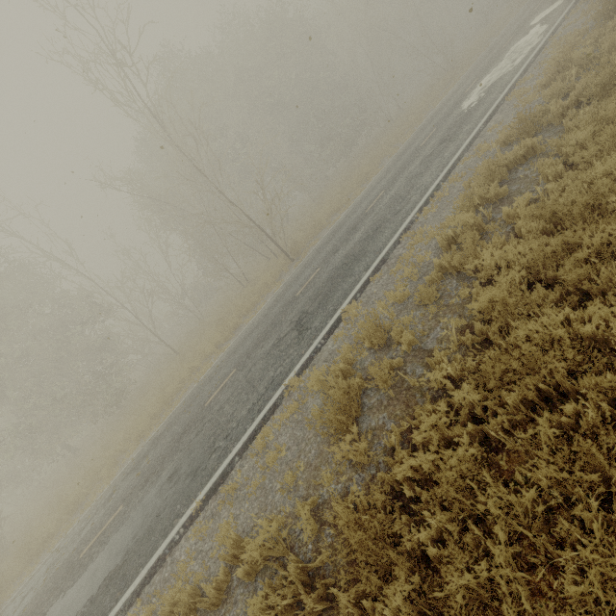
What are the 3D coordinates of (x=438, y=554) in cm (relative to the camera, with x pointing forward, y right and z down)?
(294, 124, 236)

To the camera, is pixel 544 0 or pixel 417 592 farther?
pixel 544 0

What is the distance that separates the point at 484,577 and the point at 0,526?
23595 millimetres

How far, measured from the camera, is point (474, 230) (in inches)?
238

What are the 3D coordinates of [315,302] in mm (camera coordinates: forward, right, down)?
(9867, 231, -170)

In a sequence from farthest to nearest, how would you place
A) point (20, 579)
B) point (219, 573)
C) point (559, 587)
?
point (20, 579) > point (219, 573) > point (559, 587)

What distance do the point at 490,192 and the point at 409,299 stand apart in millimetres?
3109

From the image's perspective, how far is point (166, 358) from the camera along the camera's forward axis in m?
24.5

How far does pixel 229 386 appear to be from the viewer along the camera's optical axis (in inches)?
388

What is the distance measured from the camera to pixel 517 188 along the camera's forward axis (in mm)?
6762

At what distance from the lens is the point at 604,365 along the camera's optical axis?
10.3 ft

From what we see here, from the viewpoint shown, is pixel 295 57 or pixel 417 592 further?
pixel 295 57

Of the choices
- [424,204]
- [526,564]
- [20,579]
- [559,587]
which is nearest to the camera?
[559,587]

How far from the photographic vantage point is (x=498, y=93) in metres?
12.3

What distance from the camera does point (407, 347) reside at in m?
5.40

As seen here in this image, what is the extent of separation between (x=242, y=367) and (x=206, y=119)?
29034 millimetres

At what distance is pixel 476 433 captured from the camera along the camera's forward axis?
3646 millimetres

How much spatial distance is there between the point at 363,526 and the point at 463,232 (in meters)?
5.73

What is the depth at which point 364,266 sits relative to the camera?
9.30 m

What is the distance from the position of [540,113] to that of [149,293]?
2218 centimetres

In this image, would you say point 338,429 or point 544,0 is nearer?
point 338,429
